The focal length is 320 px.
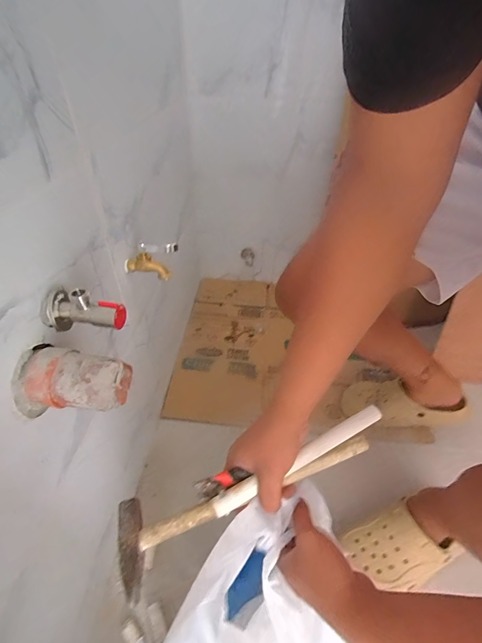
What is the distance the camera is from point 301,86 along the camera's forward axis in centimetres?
79.1

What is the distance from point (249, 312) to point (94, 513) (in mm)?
704

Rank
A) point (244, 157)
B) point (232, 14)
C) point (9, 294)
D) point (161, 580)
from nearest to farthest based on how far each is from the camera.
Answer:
point (9, 294), point (161, 580), point (232, 14), point (244, 157)

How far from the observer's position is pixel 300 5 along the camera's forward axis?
0.712 meters

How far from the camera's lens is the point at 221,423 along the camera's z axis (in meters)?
0.790

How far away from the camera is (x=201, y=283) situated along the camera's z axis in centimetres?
117.6

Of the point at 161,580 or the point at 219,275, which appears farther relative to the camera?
the point at 219,275

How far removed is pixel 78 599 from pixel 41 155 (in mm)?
635

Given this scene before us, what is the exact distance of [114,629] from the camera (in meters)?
0.503

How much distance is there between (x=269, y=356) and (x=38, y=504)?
24.53 inches

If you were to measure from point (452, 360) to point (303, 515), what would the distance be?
2.338ft

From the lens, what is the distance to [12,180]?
0.278 meters

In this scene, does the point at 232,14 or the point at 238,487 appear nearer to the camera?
the point at 238,487

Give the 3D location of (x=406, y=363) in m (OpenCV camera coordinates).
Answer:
(0.340, 0.086, 0.651)

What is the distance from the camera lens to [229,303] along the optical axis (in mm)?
1118

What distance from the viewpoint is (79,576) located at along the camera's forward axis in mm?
518

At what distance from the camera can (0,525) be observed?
48.4 centimetres

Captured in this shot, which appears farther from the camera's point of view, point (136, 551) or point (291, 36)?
point (291, 36)

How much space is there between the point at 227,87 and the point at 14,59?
66.4 centimetres

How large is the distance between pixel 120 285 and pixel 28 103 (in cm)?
27.0

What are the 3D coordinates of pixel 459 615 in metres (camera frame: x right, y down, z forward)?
(0.157, 0.211, 0.228)

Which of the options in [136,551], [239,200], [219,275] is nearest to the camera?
[136,551]

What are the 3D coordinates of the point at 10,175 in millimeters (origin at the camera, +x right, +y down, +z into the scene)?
(-200, -127, 275)
